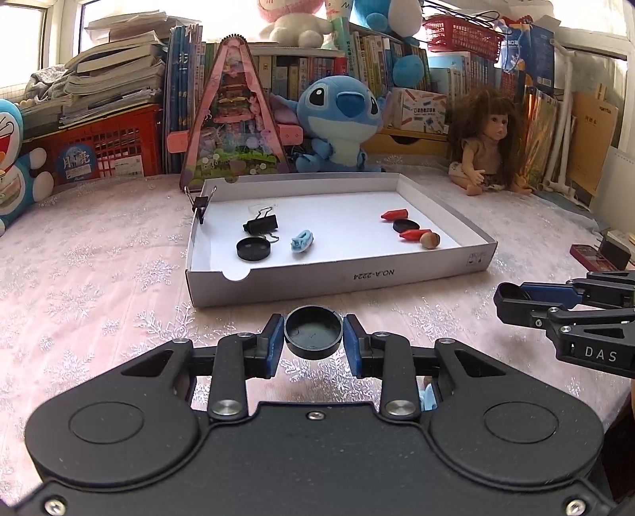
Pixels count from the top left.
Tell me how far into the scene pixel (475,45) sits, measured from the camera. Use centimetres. roughly 54.5 centimetres
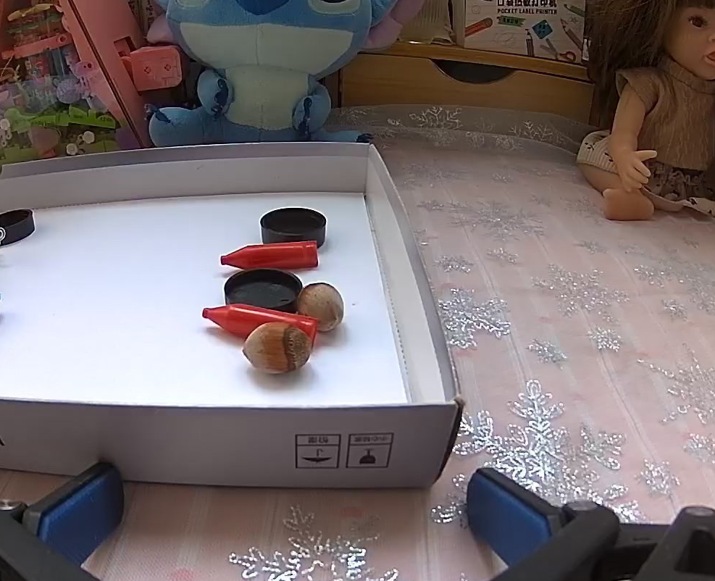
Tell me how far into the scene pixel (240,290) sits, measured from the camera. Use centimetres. roughly 23.4 centimetres
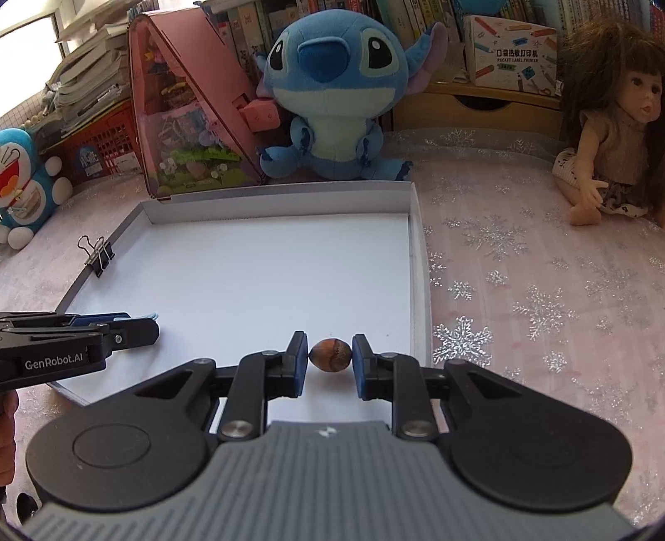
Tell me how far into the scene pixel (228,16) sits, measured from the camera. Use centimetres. roughly 31.6 centimetres
